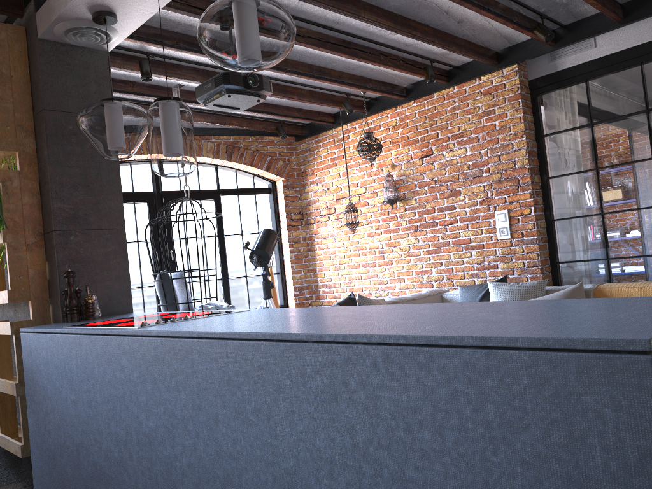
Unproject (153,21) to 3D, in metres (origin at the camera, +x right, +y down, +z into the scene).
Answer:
(-1.14, -1.50, 3.75)

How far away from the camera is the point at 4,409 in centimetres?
336

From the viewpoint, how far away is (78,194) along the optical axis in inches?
126

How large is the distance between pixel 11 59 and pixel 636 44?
4380 mm

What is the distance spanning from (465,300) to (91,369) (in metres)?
3.34

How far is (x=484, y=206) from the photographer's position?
5210 millimetres

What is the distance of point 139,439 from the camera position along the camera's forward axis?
1984 millimetres

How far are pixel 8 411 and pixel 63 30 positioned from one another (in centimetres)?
222

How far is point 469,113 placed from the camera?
5.27 metres

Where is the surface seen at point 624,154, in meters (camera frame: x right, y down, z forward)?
(2.39, -0.75, 4.52)

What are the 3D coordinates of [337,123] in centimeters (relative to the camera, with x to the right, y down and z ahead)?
(13, -142, 643)

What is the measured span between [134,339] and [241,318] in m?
0.38

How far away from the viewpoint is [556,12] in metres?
4.28

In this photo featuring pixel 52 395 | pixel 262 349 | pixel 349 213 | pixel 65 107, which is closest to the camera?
pixel 262 349

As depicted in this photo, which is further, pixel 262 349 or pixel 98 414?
pixel 98 414

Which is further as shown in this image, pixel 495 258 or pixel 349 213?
pixel 349 213

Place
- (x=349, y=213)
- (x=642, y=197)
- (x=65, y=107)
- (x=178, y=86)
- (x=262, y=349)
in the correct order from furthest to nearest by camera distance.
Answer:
1. (x=349, y=213)
2. (x=178, y=86)
3. (x=642, y=197)
4. (x=65, y=107)
5. (x=262, y=349)

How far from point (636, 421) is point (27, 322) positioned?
3.08 metres

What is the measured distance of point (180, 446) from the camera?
1.78 m

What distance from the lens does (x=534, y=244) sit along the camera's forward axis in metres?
4.89

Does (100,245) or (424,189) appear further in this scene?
(424,189)

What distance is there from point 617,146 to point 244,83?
302cm

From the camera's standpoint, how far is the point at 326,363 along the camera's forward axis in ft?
4.20
